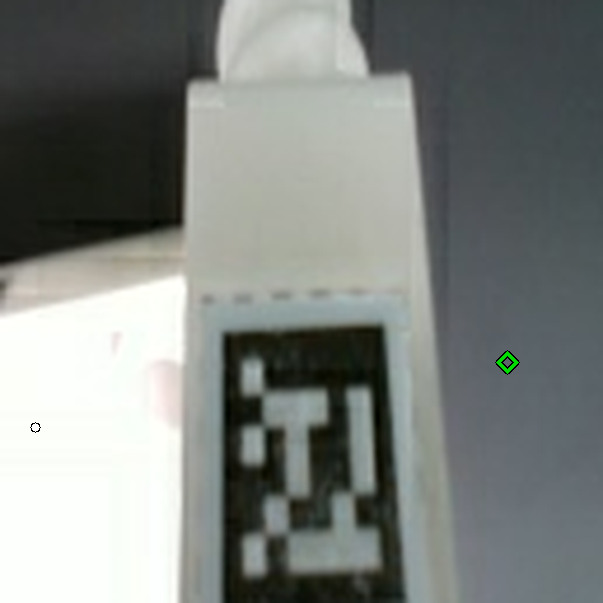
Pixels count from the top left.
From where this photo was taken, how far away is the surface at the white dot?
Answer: Approx. 9 in
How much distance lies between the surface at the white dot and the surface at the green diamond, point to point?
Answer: Approx. 6 in
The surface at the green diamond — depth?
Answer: Approx. 10 in
